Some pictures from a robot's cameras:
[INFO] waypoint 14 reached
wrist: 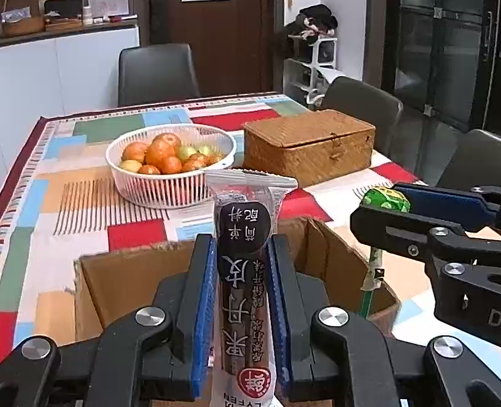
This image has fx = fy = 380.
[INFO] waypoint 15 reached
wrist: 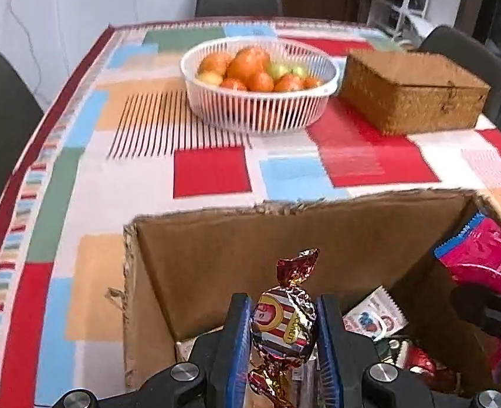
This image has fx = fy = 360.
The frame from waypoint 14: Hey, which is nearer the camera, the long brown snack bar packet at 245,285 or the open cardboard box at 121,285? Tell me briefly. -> The long brown snack bar packet, it seems.
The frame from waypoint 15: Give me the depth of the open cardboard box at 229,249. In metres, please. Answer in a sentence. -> I'd estimate 0.216 m.
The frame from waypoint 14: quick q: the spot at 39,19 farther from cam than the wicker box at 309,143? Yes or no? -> Yes
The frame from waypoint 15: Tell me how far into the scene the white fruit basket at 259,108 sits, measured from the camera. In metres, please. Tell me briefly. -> 0.484 m or so.
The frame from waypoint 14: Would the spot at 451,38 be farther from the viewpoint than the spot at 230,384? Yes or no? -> Yes
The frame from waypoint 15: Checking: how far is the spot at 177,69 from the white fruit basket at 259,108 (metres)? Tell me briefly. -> roughly 0.317 m
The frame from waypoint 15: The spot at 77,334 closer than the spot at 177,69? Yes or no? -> Yes
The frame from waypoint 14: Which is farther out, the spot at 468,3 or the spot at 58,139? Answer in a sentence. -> The spot at 468,3, it's more distant.
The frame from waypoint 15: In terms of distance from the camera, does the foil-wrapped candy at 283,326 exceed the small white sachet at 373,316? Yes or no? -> No
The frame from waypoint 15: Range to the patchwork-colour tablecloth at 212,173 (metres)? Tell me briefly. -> About 0.459 m.
